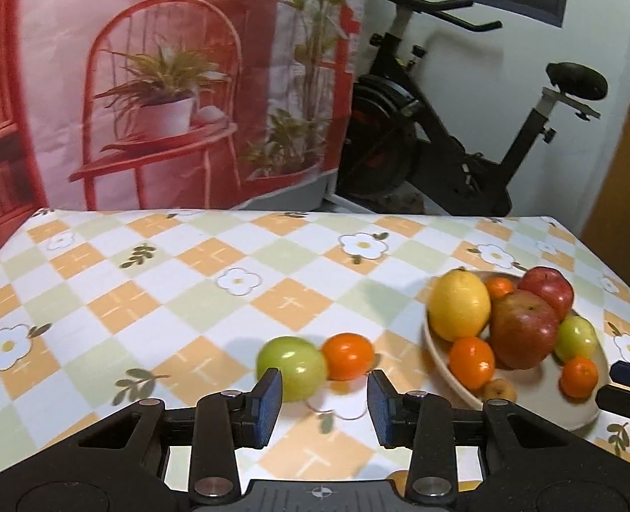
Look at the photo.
Checking the spot at pixel (501, 188) against the spot at pixel (594, 313), the farther from the camera turns out to be the spot at pixel (501, 188).
From where the picture was taken, the spot at pixel (207, 97) is about 0.81 meters away.
The estimated distance from the spot at pixel (594, 313) to the spot at pixel (397, 401) is 0.41 meters.
Along the camera's viewing axis, the spot at pixel (373, 198) is 1.44 meters out.
As the crow flies, the spot at pixel (207, 97) to the spot at pixel (501, 188) is 0.93 meters.
